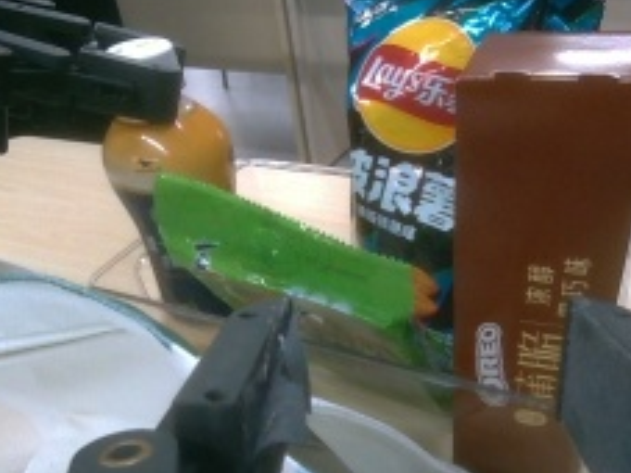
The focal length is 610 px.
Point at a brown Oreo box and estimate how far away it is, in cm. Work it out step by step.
Position in the image: (551, 246)
Endpoints: (454, 272), (624, 274)
Span in the image = √((624 - 454)² + (274 - 272)²) = 170 px
Actual span ≈ 5.2 cm
Distance from the camera = focal length · actual span / span in the image = 610 · 5.2 / 170 = 18.7 cm
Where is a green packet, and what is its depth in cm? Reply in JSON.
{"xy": [287, 260], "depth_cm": 21.6}
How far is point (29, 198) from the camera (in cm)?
56.9
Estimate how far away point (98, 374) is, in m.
0.21
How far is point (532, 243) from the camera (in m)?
0.19
